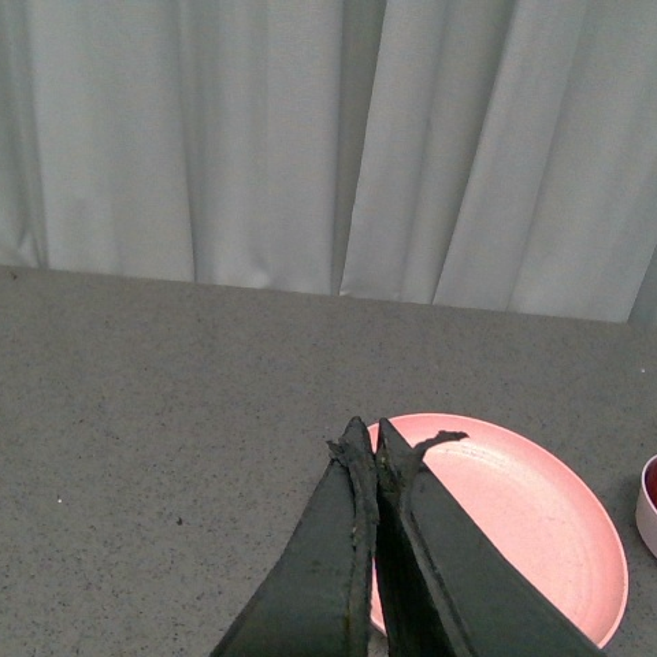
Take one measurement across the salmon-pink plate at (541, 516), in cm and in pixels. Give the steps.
Actual span ≈ 19.4 cm
Opposite edges: (451, 414), (623, 609)
Span in pixels = sqrt((623 - 451)^2 + (609 - 414)^2) = 260 px
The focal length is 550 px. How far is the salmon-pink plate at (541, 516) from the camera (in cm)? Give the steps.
Depth = focal length * actual span / span in pixels = 550 * 19.4 / 260 = 41.0 cm
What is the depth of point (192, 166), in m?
0.666
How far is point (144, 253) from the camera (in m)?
0.729
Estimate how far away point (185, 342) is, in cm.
62.5
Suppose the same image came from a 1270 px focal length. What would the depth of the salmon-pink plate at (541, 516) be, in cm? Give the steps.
Depth = focal length * actual span / span in pixels = 1270 * 19.4 / 260 = 94.8 cm
